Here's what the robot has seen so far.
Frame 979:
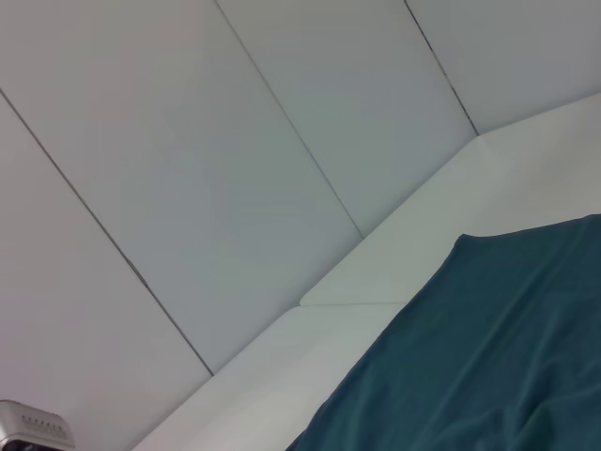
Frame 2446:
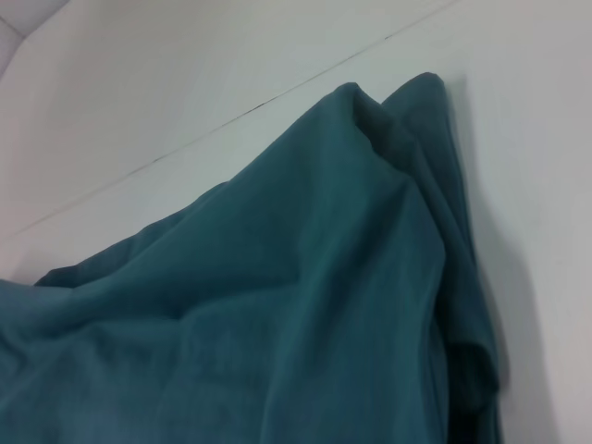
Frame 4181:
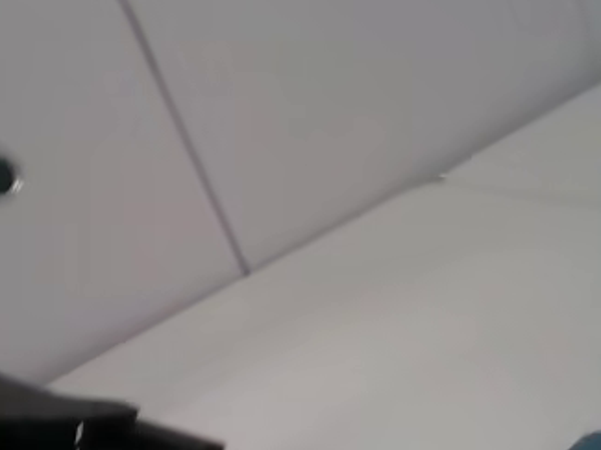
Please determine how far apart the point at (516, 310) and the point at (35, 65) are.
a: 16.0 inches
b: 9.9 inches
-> a
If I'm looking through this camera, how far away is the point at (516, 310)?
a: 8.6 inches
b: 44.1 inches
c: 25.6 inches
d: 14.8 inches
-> c
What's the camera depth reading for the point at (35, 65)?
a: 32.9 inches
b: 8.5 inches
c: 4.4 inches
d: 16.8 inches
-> a
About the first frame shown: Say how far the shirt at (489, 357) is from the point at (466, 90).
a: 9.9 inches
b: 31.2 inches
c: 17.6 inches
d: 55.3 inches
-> b
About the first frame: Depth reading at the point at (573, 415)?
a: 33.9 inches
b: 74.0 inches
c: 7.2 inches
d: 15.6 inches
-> d
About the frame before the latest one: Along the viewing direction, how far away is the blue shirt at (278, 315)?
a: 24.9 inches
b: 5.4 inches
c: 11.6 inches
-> c
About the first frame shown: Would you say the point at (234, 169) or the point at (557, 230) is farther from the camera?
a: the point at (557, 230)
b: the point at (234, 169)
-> b
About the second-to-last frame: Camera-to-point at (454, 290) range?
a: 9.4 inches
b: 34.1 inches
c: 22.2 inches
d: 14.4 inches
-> a
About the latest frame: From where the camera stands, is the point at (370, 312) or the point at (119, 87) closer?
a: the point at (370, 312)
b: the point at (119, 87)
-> a
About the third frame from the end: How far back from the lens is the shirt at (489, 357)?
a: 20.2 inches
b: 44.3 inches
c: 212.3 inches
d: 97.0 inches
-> a
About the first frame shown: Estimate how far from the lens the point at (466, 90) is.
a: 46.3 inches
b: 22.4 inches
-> a
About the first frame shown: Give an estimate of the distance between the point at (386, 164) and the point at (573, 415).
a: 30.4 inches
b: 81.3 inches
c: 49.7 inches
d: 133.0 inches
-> a
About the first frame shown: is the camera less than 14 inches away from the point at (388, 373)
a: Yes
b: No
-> b
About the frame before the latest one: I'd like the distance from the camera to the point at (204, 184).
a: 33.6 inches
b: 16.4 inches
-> b
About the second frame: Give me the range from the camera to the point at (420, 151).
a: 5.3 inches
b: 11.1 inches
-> b
